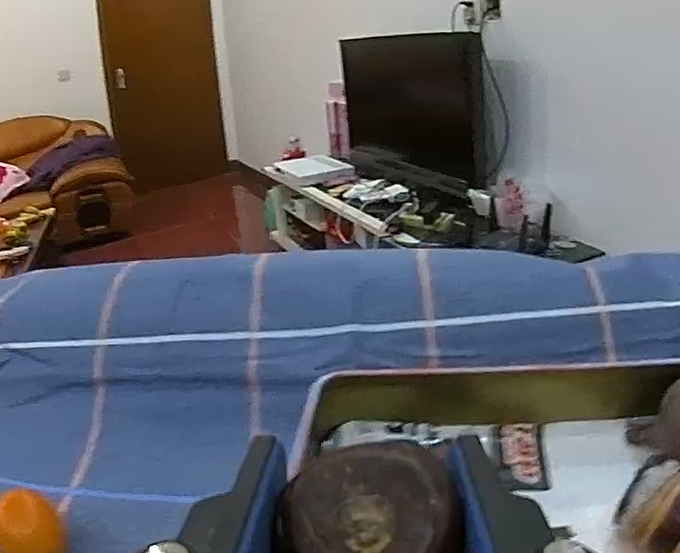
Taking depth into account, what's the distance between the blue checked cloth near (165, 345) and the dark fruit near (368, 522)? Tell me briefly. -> Roughly 0.22 m.
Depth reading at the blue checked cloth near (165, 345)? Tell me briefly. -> Somewhere near 0.29 m.
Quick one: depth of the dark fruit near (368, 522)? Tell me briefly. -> Looks like 0.09 m.
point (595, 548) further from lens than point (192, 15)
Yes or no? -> no
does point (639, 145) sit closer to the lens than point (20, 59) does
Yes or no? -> yes
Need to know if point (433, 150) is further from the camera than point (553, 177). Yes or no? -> yes
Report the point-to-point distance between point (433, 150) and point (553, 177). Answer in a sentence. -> That's roughly 0.40 m.
